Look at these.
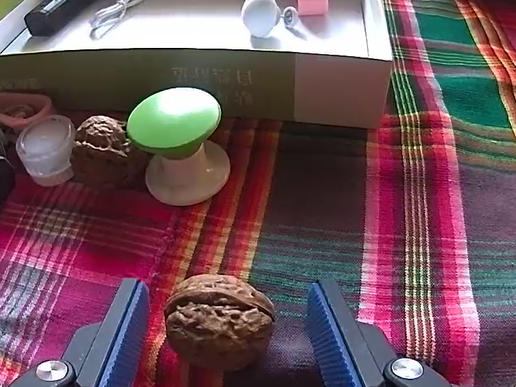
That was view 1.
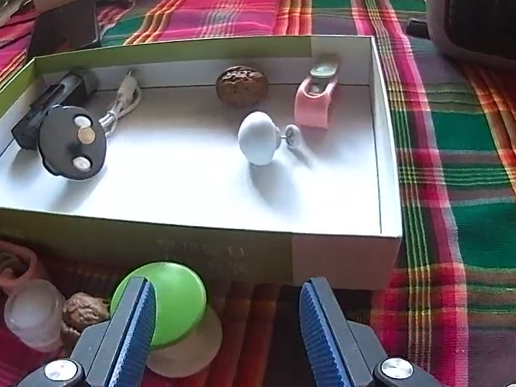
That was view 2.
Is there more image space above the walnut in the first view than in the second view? yes
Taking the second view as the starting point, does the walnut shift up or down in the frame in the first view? down
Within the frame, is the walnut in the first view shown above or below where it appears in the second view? below
